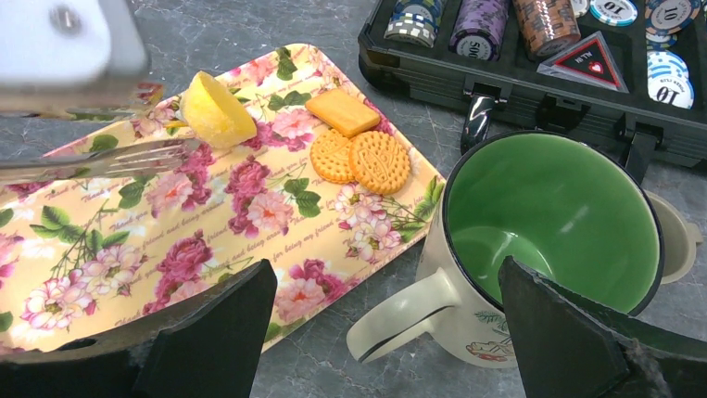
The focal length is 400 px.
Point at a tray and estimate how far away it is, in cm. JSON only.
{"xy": [119, 245], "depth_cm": 27.0}
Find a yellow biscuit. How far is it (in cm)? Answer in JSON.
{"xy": [380, 167], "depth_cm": 28.9}
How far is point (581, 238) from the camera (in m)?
0.23
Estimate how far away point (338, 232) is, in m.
0.28
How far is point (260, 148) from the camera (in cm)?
31.2
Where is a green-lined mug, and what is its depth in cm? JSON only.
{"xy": [544, 204], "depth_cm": 24.0}
